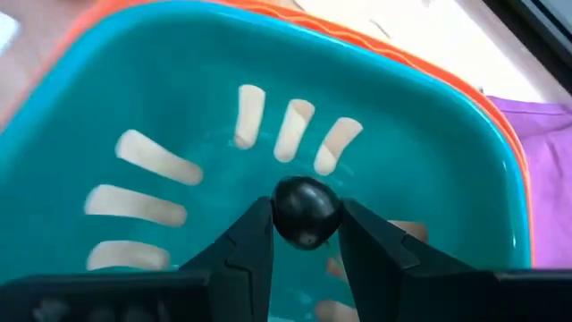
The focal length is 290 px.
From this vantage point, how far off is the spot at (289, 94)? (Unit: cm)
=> I'd estimate 14.7 centimetres.
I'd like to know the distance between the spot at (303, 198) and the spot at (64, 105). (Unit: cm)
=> 8.7 centimetres or so.
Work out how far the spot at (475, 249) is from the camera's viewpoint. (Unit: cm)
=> 10.7 centimetres or so.
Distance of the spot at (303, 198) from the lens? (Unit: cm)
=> Around 9.9 centimetres.
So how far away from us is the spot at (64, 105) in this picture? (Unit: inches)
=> Around 3.9 inches.
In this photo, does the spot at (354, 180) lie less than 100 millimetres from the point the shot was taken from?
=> no
